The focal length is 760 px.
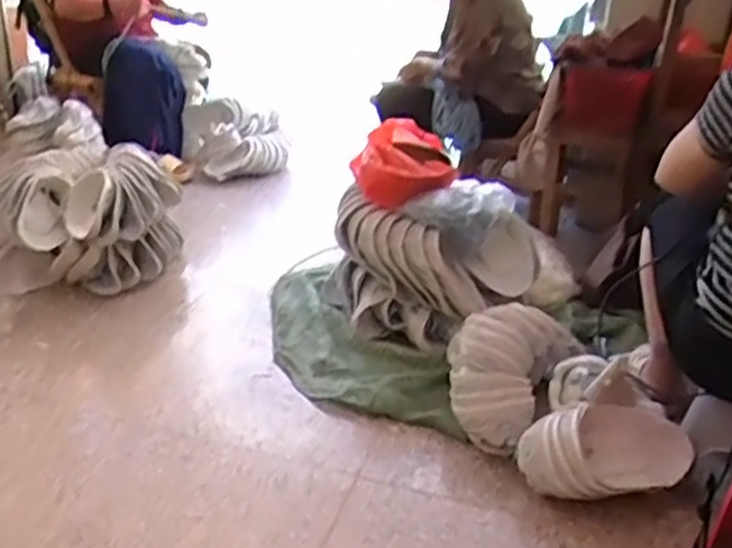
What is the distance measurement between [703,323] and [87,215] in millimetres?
1391

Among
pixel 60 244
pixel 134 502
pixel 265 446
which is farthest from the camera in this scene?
pixel 60 244

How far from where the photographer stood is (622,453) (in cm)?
129.1

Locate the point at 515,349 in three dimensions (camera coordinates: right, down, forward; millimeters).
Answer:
(284, 144, 1438)

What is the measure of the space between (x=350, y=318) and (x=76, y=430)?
0.66 m

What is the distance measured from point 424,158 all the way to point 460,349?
0.56 metres

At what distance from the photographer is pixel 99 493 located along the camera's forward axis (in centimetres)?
123.8

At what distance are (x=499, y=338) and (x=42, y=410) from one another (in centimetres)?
88.9

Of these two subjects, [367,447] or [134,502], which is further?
[367,447]

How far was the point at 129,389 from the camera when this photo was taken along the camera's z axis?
1537mm

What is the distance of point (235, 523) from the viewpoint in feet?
3.94

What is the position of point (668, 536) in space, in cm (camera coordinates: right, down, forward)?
(48.3, 41.8, 120.8)

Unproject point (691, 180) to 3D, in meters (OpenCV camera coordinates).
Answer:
(0.567, -0.163, 1.320)

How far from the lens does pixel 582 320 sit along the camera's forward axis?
183.5 cm

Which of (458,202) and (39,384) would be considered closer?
(39,384)

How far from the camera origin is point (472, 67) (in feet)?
8.40

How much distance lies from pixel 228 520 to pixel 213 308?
2.405 feet

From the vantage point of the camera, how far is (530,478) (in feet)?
4.22

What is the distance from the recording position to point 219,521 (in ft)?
3.94

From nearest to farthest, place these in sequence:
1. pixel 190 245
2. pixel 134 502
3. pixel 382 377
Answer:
pixel 134 502, pixel 382 377, pixel 190 245

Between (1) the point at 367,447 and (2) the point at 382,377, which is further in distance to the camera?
(2) the point at 382,377

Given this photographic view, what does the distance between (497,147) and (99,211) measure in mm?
1412

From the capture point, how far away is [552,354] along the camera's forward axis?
1.57 m
